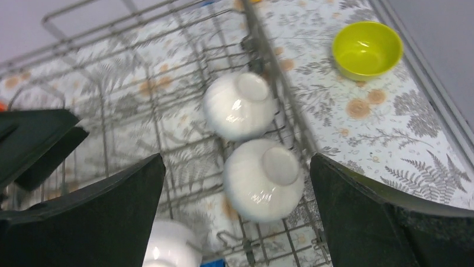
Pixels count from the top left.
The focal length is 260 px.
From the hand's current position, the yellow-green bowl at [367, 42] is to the right.
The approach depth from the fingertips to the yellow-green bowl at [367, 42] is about 0.347 m.
